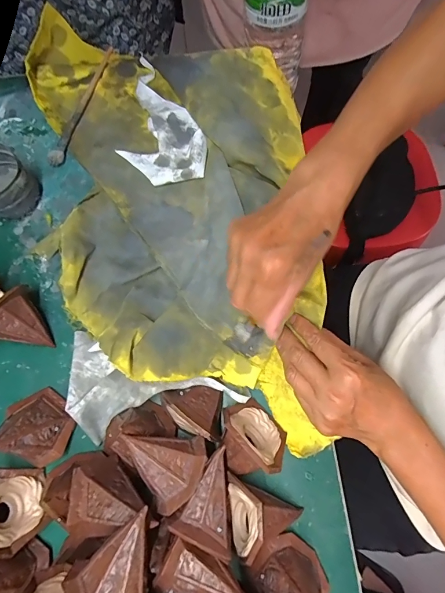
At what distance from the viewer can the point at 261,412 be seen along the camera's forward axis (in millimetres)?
329

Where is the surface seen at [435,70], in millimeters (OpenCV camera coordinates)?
(168, -178, 276)

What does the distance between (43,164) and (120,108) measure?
0.119 metres

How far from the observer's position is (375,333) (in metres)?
0.420

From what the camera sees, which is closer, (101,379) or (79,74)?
(101,379)

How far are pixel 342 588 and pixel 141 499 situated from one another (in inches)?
7.38

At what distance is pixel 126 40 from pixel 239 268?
23.50 inches

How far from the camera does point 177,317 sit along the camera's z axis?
353 mm

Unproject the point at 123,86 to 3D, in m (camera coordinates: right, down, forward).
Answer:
(-0.128, -0.272, 0.453)

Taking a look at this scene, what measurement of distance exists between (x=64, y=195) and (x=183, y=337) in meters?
0.225

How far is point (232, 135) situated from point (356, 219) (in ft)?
1.174

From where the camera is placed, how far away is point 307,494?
0.319m

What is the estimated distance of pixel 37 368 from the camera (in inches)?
14.07

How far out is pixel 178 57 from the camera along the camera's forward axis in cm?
45.2

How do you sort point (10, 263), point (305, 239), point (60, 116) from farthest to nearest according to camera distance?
1. point (60, 116)
2. point (10, 263)
3. point (305, 239)

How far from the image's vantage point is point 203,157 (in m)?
0.401

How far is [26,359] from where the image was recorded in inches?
14.15

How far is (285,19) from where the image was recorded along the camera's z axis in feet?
1.565

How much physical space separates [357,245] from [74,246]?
1.673ft

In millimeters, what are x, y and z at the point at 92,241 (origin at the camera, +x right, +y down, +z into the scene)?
(-145, -61, 390)

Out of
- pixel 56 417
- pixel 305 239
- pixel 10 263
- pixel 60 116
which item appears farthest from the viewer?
pixel 60 116

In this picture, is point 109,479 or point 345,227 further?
point 345,227

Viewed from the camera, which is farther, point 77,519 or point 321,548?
point 321,548
